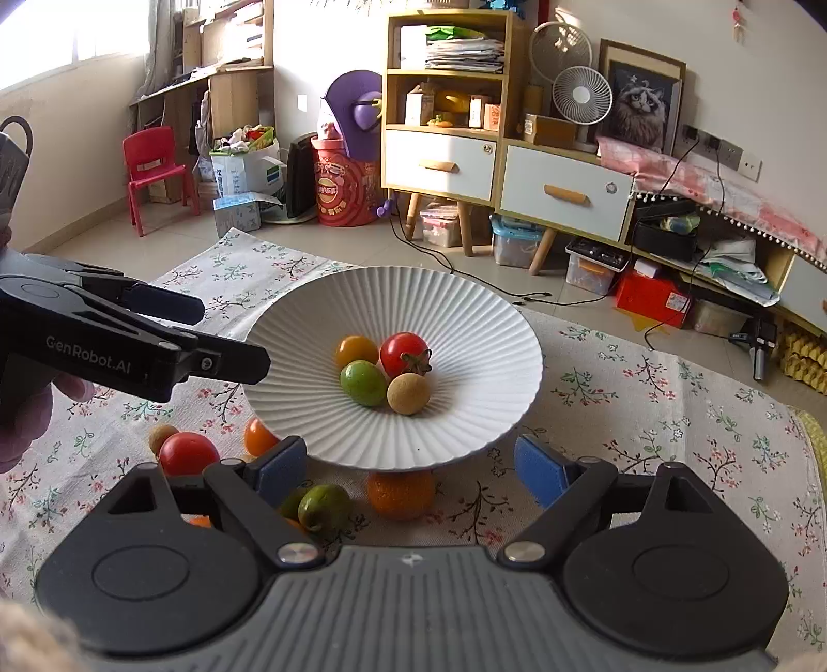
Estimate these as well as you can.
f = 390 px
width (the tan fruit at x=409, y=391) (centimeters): 2.7
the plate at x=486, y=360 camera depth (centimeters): 27.7
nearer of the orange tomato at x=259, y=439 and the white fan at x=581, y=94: orange tomato
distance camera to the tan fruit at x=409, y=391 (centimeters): 24.2
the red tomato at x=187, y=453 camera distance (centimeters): 19.6
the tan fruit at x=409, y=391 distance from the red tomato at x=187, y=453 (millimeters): 144
